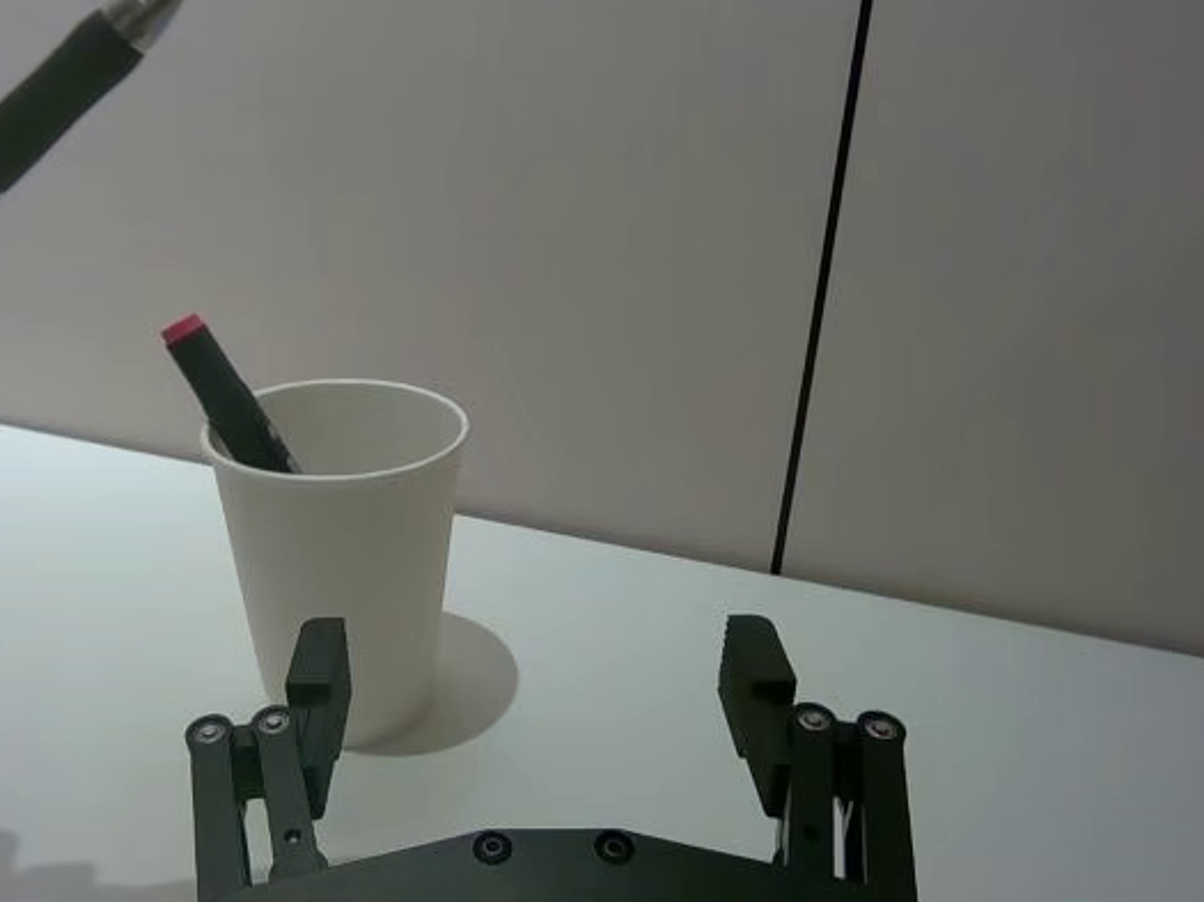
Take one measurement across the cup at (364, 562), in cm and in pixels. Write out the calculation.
True span ≈ 7.0 cm
Edges: (233, 544), (442, 573)
Span in the image = √((442 − 233)² + (573 − 544)²) = 211 px
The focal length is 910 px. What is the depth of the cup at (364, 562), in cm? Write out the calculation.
Distance = focal length × true span / span in the image = 910 × 7.0 / 211 = 30.2 cm
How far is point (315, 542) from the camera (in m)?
0.28
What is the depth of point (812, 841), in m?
0.13
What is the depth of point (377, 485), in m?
0.27
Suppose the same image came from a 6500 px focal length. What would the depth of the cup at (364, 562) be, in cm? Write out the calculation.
Distance = focal length × true span / span in the image = 6500 × 7.0 / 211 = 215.6 cm
